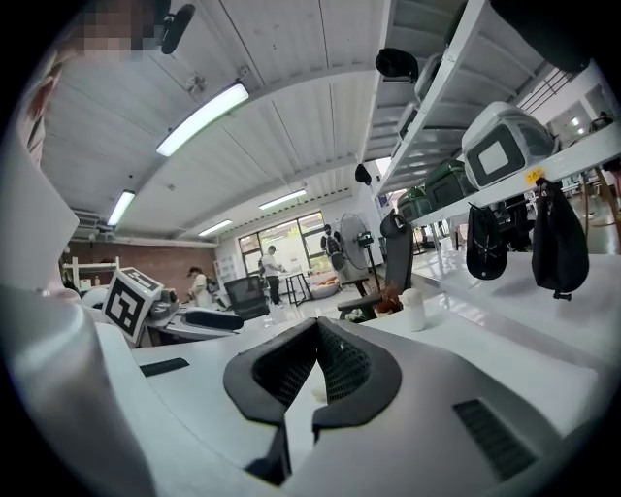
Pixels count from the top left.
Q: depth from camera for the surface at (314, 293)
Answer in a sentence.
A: I'd say 11.4 ft.
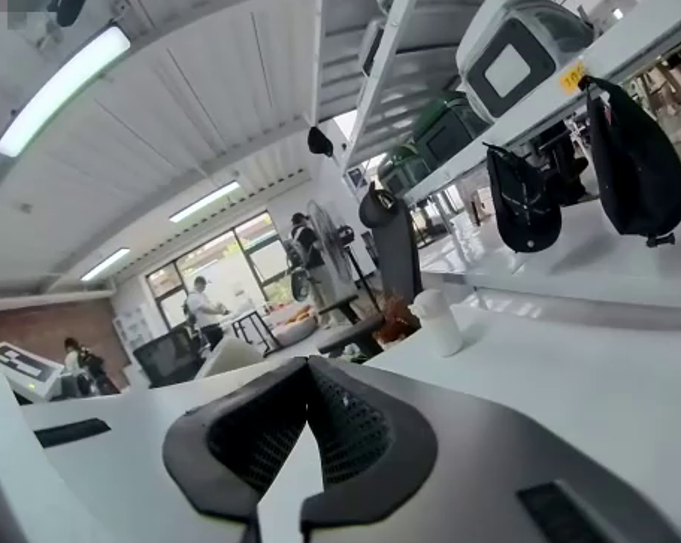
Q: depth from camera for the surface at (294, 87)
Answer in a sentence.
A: I'd say 7.0 ft.
